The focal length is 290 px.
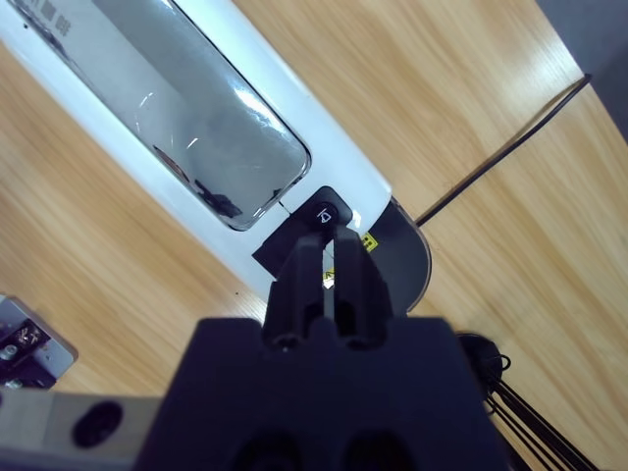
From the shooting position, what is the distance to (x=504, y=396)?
1.333ft

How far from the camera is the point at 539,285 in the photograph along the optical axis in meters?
0.38

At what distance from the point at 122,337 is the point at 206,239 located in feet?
1.02

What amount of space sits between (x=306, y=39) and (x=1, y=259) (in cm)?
43.7

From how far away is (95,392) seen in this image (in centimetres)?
36.7

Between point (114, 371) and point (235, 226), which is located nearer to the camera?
point (235, 226)

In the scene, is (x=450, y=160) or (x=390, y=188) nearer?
(x=390, y=188)

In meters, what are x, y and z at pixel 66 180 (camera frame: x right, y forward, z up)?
(-0.288, 0.323, 0.078)

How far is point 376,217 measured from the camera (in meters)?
0.14

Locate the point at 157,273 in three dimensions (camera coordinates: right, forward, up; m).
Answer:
(-0.197, 0.348, -0.028)

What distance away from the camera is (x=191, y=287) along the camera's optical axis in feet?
1.16

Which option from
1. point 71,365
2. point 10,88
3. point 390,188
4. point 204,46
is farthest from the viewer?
point 71,365

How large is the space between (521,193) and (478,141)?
87mm

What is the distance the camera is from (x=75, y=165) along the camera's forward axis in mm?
321

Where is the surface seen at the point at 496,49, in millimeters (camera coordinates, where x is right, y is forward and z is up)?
(201, 332, 232)

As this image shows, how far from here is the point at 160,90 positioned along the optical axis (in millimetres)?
120

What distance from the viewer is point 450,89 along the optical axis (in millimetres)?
336

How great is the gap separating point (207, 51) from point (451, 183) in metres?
0.31

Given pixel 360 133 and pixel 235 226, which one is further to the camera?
pixel 360 133

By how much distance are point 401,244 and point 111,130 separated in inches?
6.49

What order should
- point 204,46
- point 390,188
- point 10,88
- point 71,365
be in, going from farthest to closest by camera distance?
point 71,365 → point 10,88 → point 390,188 → point 204,46

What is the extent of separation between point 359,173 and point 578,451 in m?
0.60

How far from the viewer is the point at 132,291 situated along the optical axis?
1.147ft
